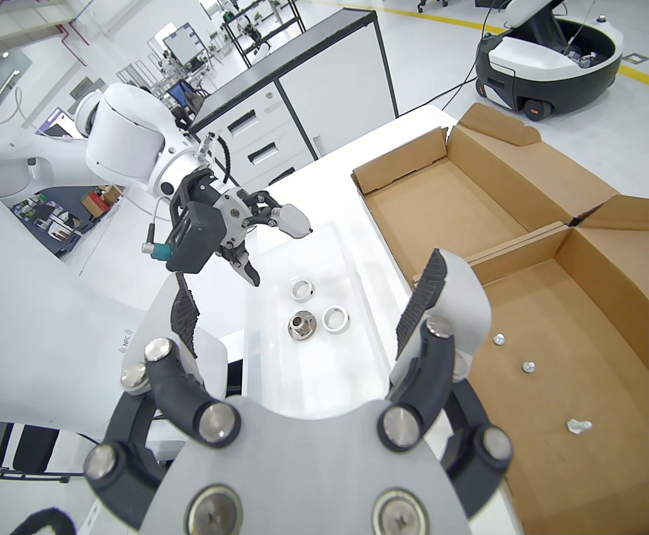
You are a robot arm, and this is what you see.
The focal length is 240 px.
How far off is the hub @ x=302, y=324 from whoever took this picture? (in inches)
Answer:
17.1 in or so.
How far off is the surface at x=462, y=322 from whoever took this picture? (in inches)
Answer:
3.0 in or so.
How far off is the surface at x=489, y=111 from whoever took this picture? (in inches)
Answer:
19.2 in or so.
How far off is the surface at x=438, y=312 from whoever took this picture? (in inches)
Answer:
3.1 in or so.
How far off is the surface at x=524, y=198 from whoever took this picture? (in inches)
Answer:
14.2 in or so.
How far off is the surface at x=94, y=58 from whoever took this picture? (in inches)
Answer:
172.3 in or so.
